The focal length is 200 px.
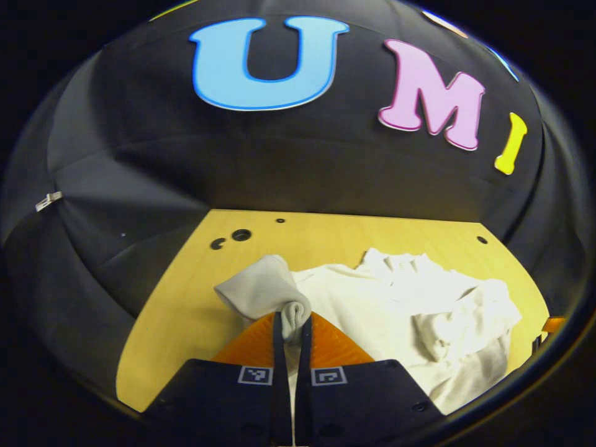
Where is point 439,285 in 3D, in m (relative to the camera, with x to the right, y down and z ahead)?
(0.318, 0.154, 0.343)

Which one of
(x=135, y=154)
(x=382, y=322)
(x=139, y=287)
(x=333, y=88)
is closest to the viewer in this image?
(x=382, y=322)

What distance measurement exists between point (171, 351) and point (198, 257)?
10.30 inches

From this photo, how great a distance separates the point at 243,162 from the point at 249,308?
402mm

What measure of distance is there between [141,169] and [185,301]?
0.414 metres

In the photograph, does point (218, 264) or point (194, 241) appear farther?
point (194, 241)

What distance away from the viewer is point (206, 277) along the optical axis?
364 millimetres

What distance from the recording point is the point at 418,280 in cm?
35.9

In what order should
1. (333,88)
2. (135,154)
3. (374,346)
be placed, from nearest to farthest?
(374,346)
(333,88)
(135,154)

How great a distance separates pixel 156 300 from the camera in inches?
11.36

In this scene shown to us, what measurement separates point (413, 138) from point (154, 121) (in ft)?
2.034

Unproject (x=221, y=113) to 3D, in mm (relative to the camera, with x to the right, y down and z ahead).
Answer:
(-160, -267, 340)

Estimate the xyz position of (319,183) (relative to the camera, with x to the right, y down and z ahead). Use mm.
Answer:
(56, -119, 506)

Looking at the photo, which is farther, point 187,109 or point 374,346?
point 187,109

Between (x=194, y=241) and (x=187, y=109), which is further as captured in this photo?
(x=194, y=241)

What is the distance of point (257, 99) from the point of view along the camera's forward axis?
31.5 centimetres

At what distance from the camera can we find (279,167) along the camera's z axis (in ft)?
1.535

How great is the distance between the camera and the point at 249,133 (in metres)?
0.387

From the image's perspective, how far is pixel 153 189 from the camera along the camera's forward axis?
0.457 metres

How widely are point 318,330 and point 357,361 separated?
1.58 inches

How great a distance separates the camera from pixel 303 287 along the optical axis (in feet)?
1.104

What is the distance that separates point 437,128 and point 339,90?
0.879ft

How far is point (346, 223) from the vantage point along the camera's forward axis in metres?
0.574
